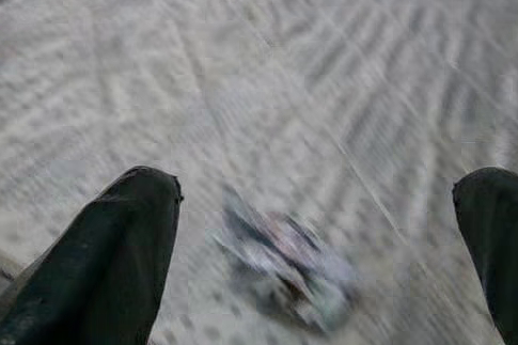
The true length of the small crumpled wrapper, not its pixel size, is 10 centimetres.
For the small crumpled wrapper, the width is 6 centimetres.
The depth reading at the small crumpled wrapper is 27 centimetres.
